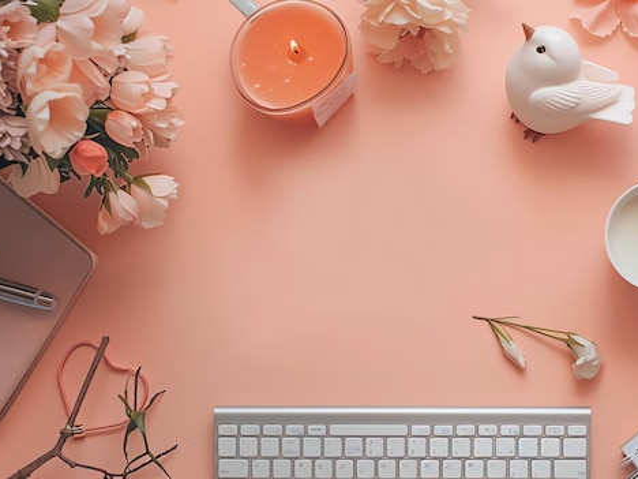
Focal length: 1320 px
### Teleop here, how wide is the white bird figurine at (562, 85) so I can set the jaws? Measure in metres. Format: JSON
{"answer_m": 0.101}

### Give an estimate of the overall length of the flower stem at (529, 328). Measure in metres. Format: JSON
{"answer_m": 0.077}

### What would a ruler say the small white flower sprig at (567, 337) is, lengthwise? Measure in metres. Format: JSON
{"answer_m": 0.103}

### Estimate depth: the small white flower sprig at (567, 337). Measure in metres. Format: JSON
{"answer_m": 1.022}

### From this vantage point, how far off is the flower stem at (529, 328)? Measure in metres. Format: JSON
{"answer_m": 1.026}

